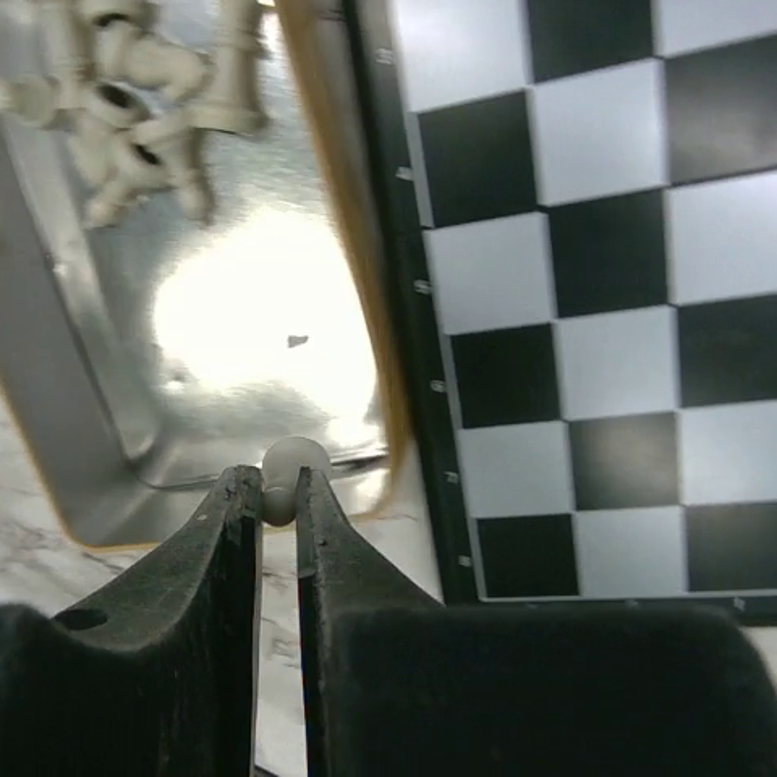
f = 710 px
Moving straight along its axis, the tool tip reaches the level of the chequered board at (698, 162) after 8.1 cm.
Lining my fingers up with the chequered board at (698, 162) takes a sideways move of 10.8 cm right.
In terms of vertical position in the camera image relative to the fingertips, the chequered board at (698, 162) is further up.
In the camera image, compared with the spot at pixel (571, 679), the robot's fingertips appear higher.
